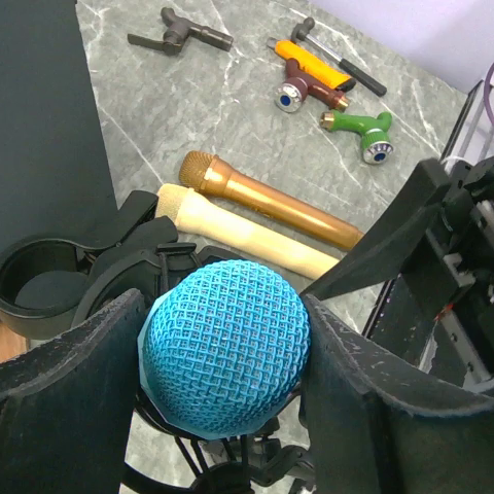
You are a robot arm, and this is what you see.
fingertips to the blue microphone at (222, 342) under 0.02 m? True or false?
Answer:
false
